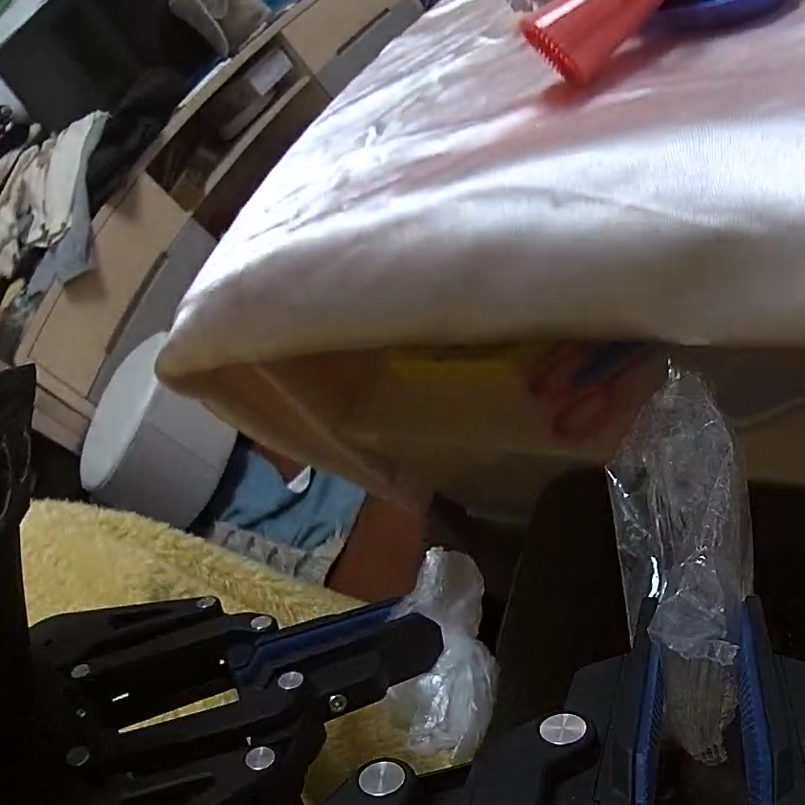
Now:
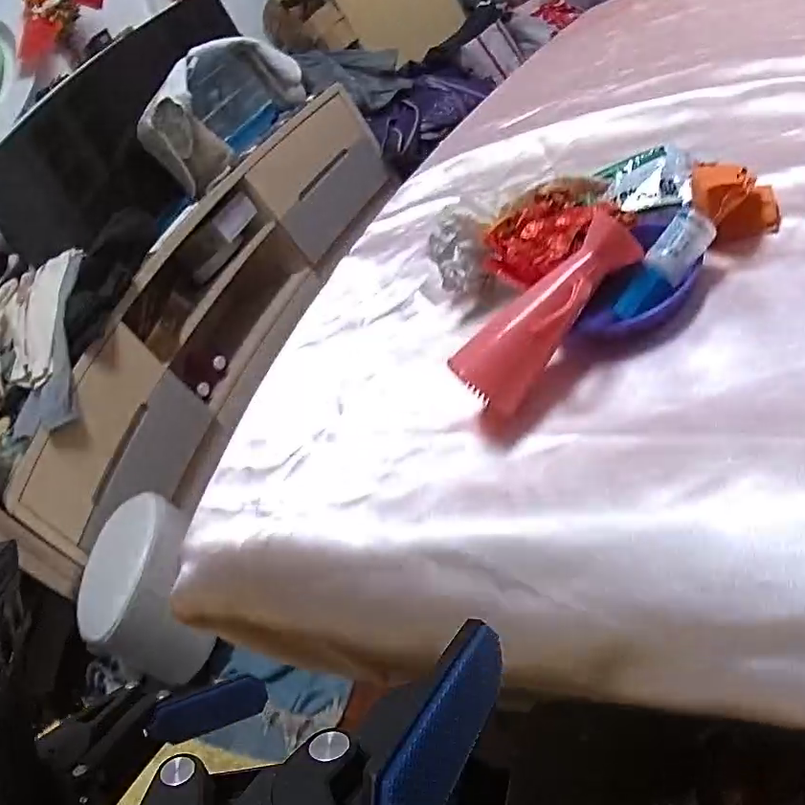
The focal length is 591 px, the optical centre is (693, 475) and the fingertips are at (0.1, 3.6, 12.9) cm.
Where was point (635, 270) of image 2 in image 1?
out of view
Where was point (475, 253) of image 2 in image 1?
out of view
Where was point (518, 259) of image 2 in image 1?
out of view
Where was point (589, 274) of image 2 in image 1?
out of view
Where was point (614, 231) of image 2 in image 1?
out of view
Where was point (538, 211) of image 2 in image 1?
out of view
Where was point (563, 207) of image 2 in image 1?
out of view
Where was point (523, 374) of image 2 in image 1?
[605, 32]
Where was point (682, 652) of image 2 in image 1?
[787, 247]
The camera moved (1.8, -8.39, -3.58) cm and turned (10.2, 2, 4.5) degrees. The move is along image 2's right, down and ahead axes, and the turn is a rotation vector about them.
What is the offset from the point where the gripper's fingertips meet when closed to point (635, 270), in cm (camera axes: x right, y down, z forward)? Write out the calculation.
In image 1: out of view, so can't triangulate
Depth ≈ 23.9 cm
Right of the camera ≈ -2.5 cm
Down from the camera ≈ -8.7 cm
From the fingertips = (right, down, depth) − fingertips = (-2.5, -8.7, 23.9) − (0.1, 3.6, 12.9) = (-2.6, -12.3, 11.0) cm
If I closed now, would that point be between the fingertips? no
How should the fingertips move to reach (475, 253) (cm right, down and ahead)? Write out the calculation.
In image 1: out of view, so can't triangulate
Depth ≈ 28.2 cm
Right of the camera ≈ -11.5 cm
Down from the camera ≈ -11.8 cm
From the fingertips = (right, down, depth) − fingertips = (-11.5, -11.8, 28.2) − (0.1, 3.6, 12.9) = (-11.6, -15.4, 15.3) cm
If I closed now, would that point be between the fingertips? no
